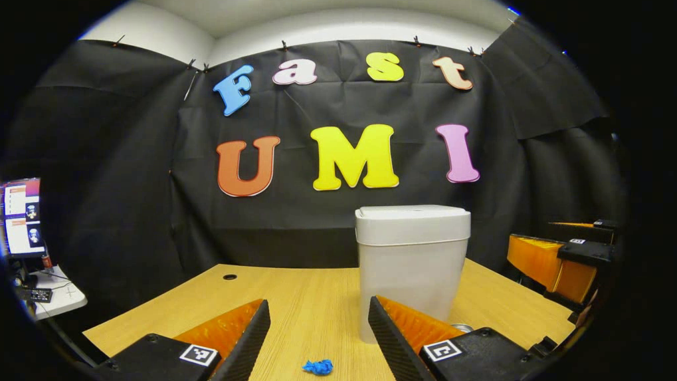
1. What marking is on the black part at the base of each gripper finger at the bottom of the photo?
Each has a square black-and-white marker, like a simple printed code.
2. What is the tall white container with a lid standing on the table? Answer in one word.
Bin
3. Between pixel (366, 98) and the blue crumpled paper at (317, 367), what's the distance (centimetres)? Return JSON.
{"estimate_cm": 101.4}
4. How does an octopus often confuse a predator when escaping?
It often squirts a cloud of dark ink into the water.
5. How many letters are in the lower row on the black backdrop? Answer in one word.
Three
